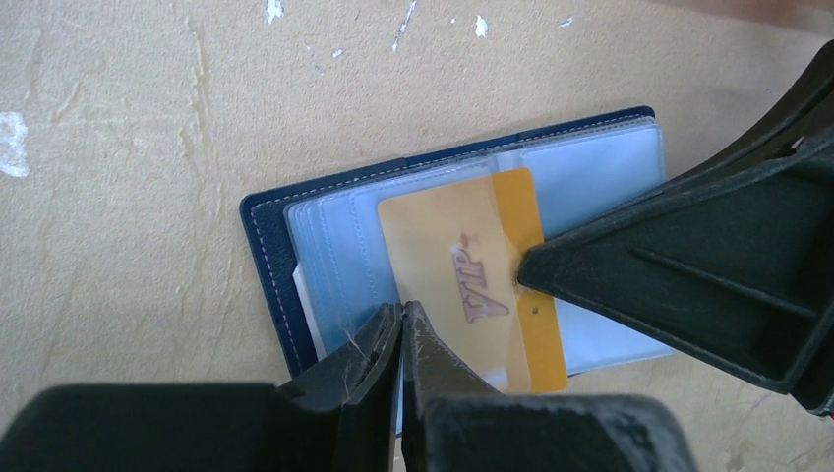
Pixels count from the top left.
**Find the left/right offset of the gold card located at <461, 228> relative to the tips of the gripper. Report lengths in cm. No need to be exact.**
My estimate is 2 cm to the right.

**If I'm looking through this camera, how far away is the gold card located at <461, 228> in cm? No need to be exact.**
It's 15 cm away.

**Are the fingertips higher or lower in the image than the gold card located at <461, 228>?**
In the image, the fingertips appear lower than the gold card located at <461, 228>.

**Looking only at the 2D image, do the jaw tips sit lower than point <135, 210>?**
Yes.

